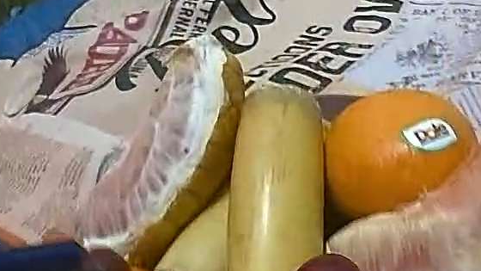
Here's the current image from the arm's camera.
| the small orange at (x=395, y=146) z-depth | 19.5 centimeters |
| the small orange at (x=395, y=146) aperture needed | 5.9 centimeters |
